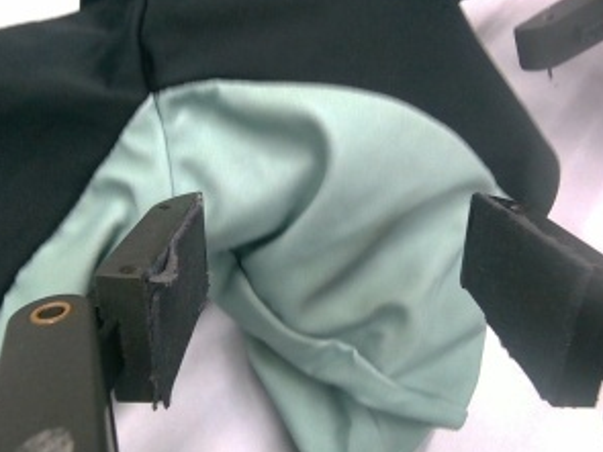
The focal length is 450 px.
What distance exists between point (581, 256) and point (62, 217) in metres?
0.140

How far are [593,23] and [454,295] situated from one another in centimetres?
19.9

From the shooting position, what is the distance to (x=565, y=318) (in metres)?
0.074

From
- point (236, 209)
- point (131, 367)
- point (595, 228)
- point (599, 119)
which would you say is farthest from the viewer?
point (599, 119)

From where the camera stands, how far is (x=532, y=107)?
24.9cm

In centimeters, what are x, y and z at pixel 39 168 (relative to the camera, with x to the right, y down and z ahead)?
(-8.5, -1.9, 14.1)

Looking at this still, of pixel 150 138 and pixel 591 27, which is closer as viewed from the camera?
pixel 150 138

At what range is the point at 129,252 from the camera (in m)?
0.076

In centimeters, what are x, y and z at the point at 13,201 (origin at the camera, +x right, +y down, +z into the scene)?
(-9.2, -0.8, 13.8)

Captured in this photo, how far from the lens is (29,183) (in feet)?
0.460

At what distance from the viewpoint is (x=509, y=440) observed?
0.556 ft

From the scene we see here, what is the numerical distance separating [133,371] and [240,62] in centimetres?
11.2

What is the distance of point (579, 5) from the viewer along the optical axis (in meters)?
0.237

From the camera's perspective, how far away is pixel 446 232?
141 millimetres

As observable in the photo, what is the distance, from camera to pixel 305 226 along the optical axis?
0.463 ft

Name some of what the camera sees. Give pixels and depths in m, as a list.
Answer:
- mint-green panel (317,258): 0.144 m

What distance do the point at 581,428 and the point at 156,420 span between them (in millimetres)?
163

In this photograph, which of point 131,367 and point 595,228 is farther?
point 595,228
